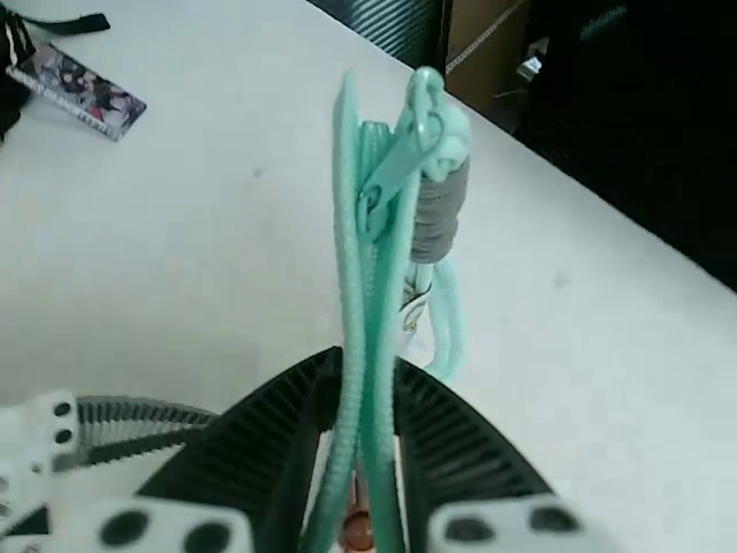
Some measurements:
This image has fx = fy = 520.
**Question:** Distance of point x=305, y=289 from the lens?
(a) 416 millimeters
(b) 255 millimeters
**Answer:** (a) 416 millimeters

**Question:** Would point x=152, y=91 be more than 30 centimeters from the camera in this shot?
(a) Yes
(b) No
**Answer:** (a) Yes

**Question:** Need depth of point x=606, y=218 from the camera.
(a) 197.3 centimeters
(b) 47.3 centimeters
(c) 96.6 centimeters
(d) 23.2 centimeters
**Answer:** (b) 47.3 centimeters

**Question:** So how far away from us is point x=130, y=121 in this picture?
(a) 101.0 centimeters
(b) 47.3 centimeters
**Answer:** (b) 47.3 centimeters

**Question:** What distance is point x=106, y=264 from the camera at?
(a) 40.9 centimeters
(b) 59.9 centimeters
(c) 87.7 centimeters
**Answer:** (a) 40.9 centimeters

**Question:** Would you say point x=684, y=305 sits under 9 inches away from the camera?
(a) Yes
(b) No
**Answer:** (b) No

